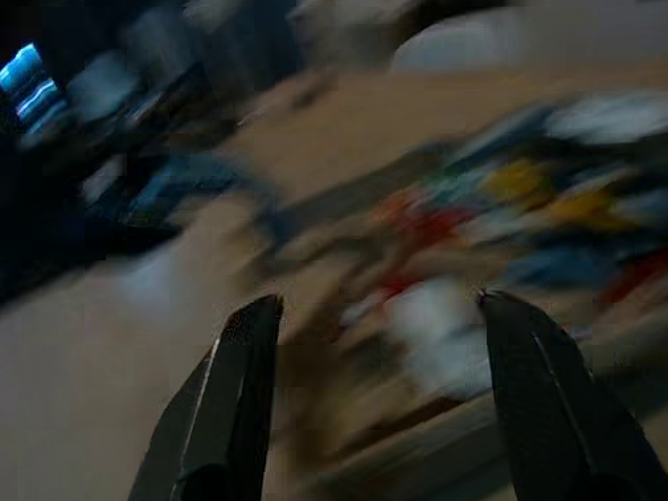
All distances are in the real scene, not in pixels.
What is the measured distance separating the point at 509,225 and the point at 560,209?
0.118ft

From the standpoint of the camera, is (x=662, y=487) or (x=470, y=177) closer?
(x=662, y=487)

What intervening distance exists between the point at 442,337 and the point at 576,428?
208mm

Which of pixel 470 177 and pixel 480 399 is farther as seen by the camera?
pixel 470 177

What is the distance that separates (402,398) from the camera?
0.827ft

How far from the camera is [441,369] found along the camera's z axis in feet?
0.835

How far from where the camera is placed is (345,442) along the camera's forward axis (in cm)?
24.6

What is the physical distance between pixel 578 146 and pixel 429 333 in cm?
16.4

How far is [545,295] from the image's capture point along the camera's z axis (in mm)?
275

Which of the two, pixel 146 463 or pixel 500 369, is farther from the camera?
pixel 500 369

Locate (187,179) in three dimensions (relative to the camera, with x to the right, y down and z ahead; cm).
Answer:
(-6.3, -3.1, 22.8)

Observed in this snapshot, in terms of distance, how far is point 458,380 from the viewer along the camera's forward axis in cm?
24.3

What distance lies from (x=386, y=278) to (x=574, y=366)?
0.276 metres

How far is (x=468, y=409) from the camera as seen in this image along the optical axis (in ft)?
0.704

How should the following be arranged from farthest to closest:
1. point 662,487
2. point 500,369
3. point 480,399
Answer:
point 480,399, point 500,369, point 662,487

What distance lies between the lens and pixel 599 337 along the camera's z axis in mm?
231

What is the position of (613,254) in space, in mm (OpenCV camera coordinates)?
(142, 2, 270)

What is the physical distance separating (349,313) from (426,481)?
0.420 ft

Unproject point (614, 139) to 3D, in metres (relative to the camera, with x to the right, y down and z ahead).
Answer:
(0.171, -0.068, 0.322)

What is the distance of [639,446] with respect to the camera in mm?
69

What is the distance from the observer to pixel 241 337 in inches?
3.45

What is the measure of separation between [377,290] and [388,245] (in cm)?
5.0

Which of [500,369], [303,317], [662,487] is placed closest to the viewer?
[662,487]
